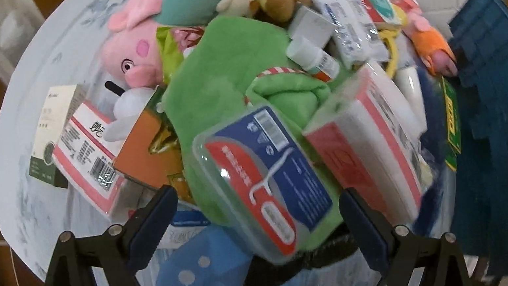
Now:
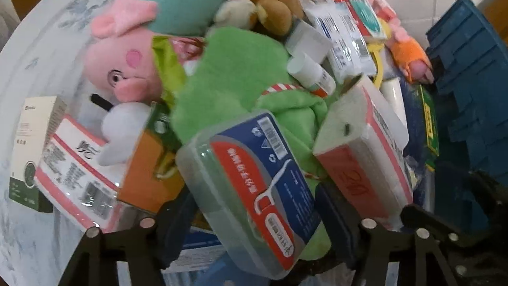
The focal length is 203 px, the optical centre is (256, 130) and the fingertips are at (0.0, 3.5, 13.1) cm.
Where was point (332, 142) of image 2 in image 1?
[321, 121]
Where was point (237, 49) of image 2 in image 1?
[234, 35]
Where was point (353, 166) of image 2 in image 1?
[344, 147]
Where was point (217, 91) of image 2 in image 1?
[209, 74]
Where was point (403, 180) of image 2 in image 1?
[407, 169]
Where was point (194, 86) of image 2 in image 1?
[185, 68]
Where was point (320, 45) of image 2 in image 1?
[321, 29]
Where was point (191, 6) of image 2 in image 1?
out of view
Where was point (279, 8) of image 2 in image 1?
out of view
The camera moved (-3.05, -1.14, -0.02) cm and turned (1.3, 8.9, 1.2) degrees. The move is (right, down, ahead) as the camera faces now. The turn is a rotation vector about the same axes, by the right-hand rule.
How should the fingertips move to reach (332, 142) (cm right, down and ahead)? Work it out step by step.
Same point in image 1: (321, 121)
Lens distortion: small
With the camera's turn undone = (321, 121) rotated by (-1.3, -8.9, -1.2) degrees = (287, 125)
Disparity in x = 287 - 332 = -45 px
Pixels from centre = 287 - 256 = 31 px
Depth = (focal length · move right - pixels from centre · move ahead) / disparity = (203 · (-3.05) - 31 · (-0.02)) / (-45) = (-619.15 - (-0.62)) / (-45) = -618.53 / (-45) = 13.7 cm
Right of the camera ≈ 5.4 cm
Down from the camera ≈ 0.9 cm
Offset = (right, down, depth) - fingertips = (5.4, 0.9, 13.7) - (0.0, 3.5, 13.1) = (5.4, -2.6, 0.6) cm
Would closing now pinch that exact spot? no
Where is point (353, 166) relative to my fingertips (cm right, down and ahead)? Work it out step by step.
Same point in image 1: (344, 147)
Lens distortion: too large to triangulate
Depth by eye ≈ 13.1 cm
Right of the camera ≈ 7.0 cm
Down from the camera ≈ 2.6 cm
Offset = (right, down, depth) - fingertips = (7.0, 2.6, 13.1) - (0.0, 3.5, 13.1) = (7.0, -0.9, 0.0) cm
Would closing now pinch that exact spot? no
